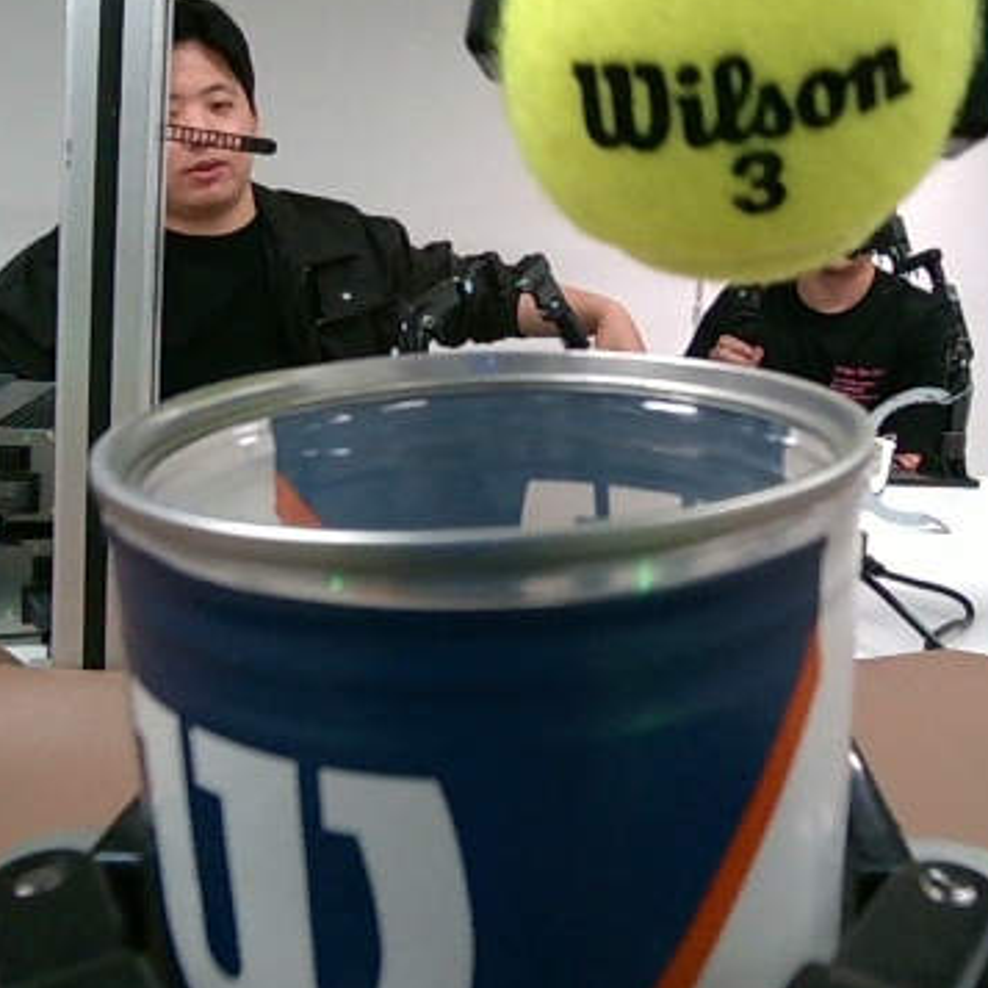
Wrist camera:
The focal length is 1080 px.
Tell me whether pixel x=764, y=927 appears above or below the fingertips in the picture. below
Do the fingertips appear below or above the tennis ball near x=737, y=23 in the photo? below
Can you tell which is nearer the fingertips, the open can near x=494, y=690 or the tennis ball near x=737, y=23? the open can
